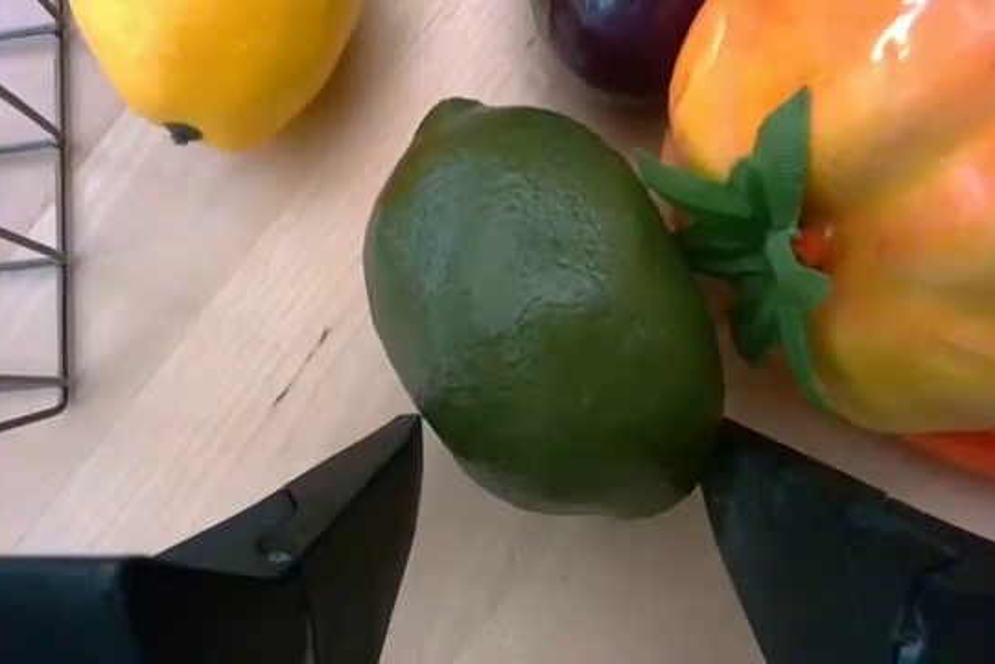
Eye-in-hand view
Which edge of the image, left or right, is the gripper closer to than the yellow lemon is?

Right.

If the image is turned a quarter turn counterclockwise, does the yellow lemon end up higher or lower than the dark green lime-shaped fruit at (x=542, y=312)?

Lower.

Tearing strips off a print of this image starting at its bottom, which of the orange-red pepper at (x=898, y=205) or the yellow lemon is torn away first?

The orange-red pepper.

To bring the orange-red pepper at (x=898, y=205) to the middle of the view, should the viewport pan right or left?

Right.

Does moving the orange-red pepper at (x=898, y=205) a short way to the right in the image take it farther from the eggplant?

Yes.

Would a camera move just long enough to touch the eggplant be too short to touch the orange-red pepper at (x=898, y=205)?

No.

